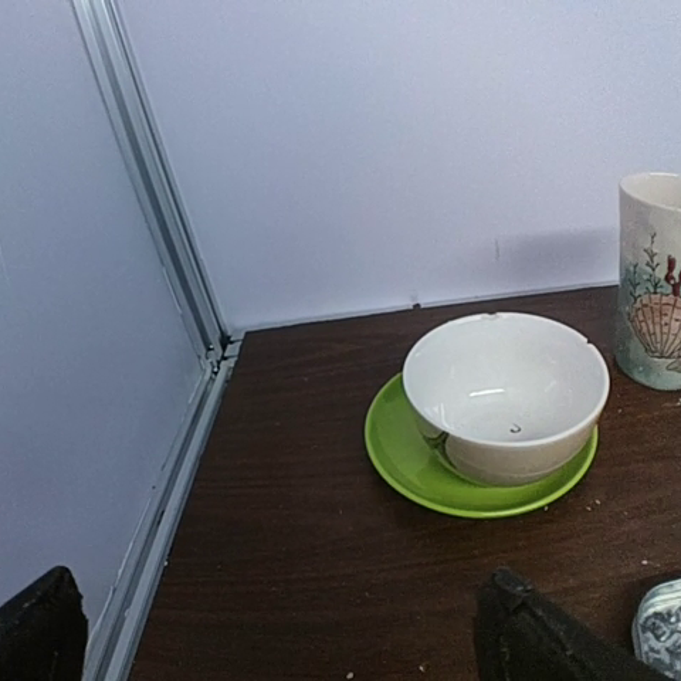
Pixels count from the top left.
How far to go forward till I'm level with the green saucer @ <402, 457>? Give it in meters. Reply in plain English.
To be level with the green saucer @ <402, 457>, the gripper must still advance 0.167 meters.
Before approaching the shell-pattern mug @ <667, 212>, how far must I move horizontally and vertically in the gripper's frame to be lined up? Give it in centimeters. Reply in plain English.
The in-plane displacement from the gripper axis to the shell-pattern mug @ <667, 212> amounts to 22.7 centimeters right and 7.8 centimeters up.
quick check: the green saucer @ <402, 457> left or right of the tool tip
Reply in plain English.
In this image, the green saucer @ <402, 457> sits on the gripper's right.
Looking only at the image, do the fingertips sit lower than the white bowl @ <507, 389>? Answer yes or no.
Yes.
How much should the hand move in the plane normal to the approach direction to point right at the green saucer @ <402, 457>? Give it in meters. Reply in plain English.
To line the gripper up with the green saucer @ <402, 457> in its own frame, it should move 0.075 meters right and 0.086 meters down.
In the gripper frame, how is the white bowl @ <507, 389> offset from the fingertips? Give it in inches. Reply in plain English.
The TCP reaches the white bowl @ <507, 389> after a tool-frame translation of 5.8 inches right, 2.0 inches down and 7.4 inches forward.
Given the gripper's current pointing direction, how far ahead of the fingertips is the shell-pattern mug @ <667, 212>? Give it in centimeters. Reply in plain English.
The forward offset of the shell-pattern mug @ <667, 212> from the gripper's fingertips along the gripper's pointing direction is 16.0 centimeters.
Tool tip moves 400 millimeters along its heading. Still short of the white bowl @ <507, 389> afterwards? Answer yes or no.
no
